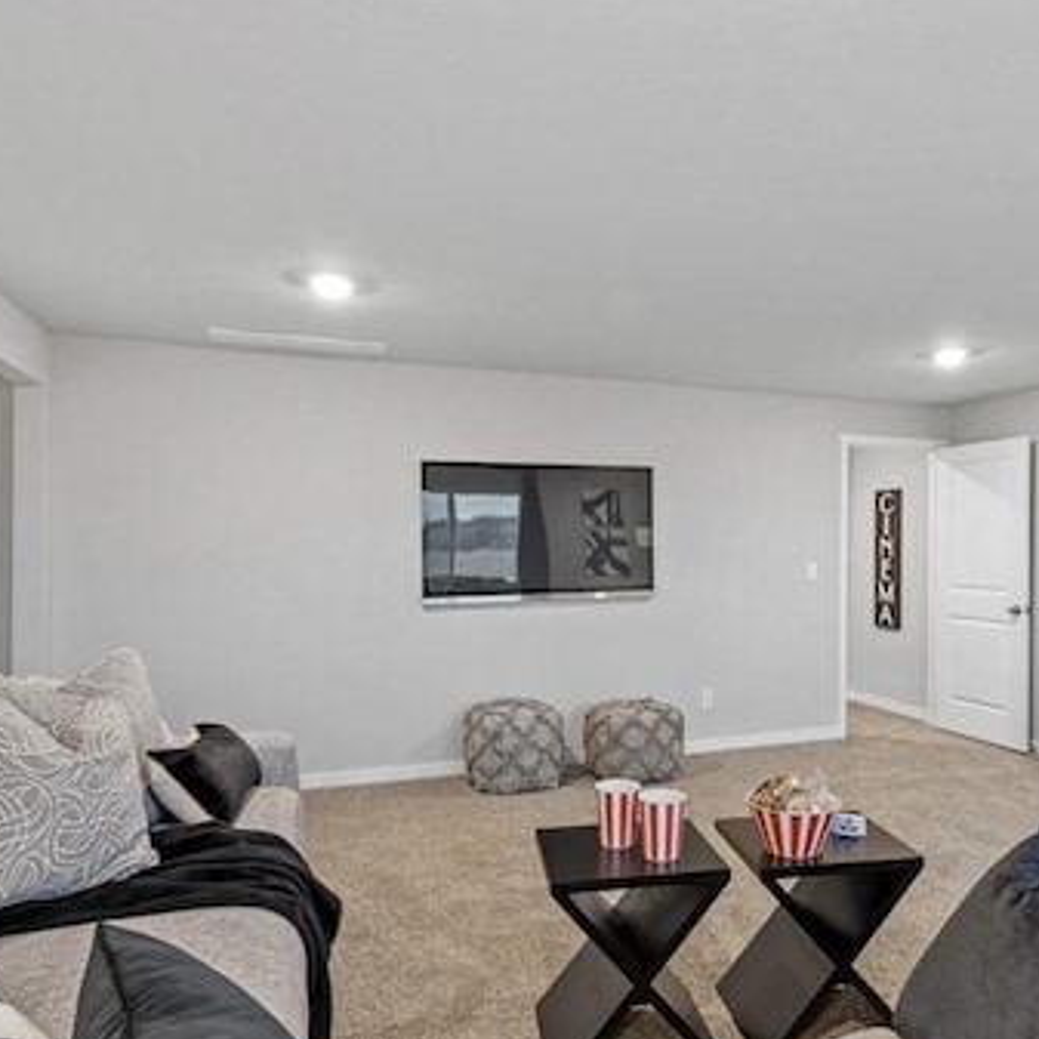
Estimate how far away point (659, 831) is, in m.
2.227
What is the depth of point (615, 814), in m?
2.285
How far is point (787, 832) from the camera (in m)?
2.219
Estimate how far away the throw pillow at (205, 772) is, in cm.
261.1
